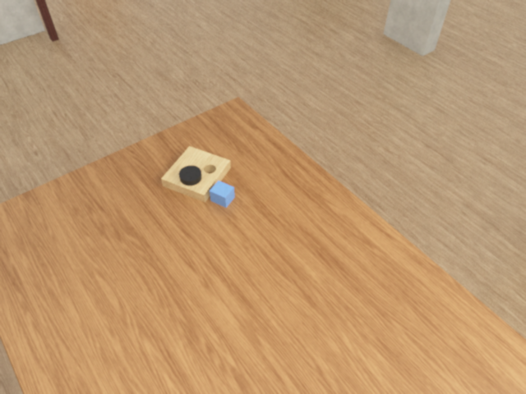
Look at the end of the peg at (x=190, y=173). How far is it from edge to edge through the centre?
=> About 4.1 centimeters.
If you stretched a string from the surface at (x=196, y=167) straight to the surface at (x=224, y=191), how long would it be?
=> About 7.9 centimeters.
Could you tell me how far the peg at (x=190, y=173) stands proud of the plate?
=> About 1.3 centimeters.
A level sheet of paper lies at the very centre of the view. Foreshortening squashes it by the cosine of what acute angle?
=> About 41°.
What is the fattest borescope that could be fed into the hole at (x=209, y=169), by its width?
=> About 2.4 centimeters.
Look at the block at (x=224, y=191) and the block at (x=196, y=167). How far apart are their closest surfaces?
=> About 0.8 centimeters.
